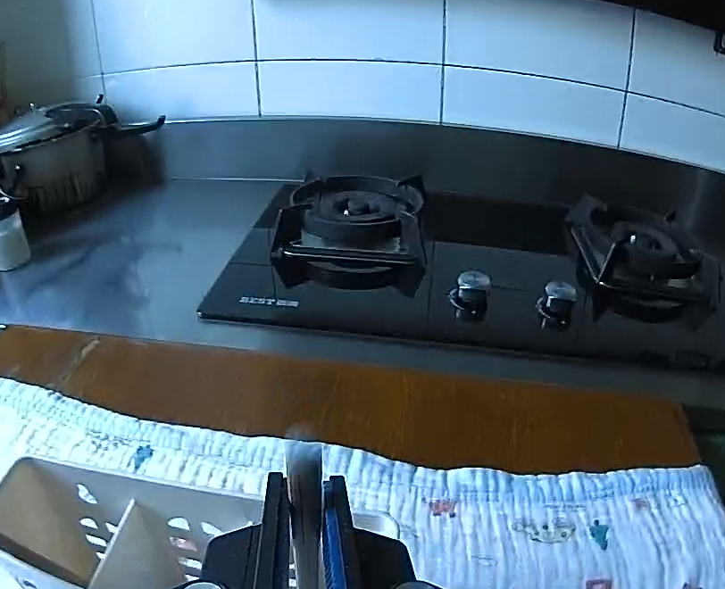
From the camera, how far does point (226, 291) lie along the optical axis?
0.670 m

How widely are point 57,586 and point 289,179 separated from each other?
882 mm

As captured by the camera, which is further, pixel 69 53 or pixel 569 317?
pixel 69 53

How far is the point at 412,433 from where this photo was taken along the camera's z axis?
1.514 ft

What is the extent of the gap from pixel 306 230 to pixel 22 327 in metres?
0.401

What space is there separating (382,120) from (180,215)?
384 millimetres

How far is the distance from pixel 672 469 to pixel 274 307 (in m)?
0.464

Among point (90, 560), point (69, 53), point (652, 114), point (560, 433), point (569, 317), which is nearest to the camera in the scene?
point (90, 560)

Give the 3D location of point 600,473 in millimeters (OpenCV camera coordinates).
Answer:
(203, 143, 413)

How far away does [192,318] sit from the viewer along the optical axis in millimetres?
622

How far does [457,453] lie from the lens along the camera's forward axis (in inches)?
17.36

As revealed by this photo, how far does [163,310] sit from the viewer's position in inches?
25.11

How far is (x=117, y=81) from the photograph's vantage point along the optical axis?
3.148 feet

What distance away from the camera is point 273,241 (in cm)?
72.9

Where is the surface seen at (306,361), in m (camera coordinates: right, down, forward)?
(-0.055, 0.067, 0.541)

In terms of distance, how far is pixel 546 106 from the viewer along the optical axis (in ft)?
2.924

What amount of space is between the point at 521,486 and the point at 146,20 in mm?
982

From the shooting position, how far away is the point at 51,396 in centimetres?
47.5

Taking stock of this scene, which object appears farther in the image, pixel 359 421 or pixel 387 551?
pixel 359 421

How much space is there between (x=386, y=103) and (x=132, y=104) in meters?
0.497

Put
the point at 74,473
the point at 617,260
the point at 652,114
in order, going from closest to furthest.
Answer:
the point at 74,473
the point at 617,260
the point at 652,114

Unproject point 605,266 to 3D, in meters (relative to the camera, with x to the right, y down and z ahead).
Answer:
(0.325, -0.043, 0.685)
